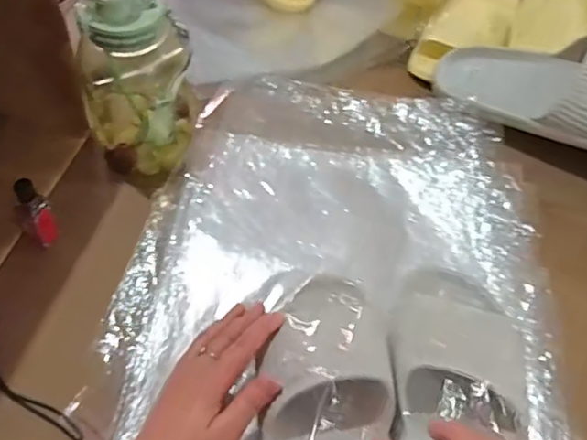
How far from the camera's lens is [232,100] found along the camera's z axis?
2.237 feet

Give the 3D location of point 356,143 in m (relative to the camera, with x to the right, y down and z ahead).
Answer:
(0.069, -0.089, 0.645)

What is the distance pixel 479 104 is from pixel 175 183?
0.36 metres

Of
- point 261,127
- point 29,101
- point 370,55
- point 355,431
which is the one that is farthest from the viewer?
point 370,55

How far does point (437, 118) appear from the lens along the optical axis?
672mm

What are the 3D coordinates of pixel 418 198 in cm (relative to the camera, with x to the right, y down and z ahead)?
(12.6, -2.5, 60.0)

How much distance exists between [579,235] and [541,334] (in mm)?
221

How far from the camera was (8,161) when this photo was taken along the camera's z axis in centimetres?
57.7

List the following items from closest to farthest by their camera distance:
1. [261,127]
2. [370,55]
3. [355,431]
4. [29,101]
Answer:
1. [355,431]
2. [29,101]
3. [261,127]
4. [370,55]

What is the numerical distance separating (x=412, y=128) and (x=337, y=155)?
100 mm

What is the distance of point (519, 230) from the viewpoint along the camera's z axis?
58.3cm

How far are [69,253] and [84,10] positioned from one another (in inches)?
9.66

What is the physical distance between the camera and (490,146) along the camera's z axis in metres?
0.65

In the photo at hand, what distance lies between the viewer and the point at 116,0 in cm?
48.3

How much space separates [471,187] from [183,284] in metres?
0.31

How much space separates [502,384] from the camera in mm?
491

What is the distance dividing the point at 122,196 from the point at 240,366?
24.1 centimetres

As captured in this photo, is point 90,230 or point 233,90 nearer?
point 90,230

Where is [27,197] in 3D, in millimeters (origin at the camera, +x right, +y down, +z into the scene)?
(-251, -22, 513)

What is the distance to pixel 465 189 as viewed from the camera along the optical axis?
1.979 ft

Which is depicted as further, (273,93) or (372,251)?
(273,93)

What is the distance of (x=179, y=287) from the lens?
53.6 centimetres

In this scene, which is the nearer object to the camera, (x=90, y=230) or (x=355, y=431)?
(x=355, y=431)
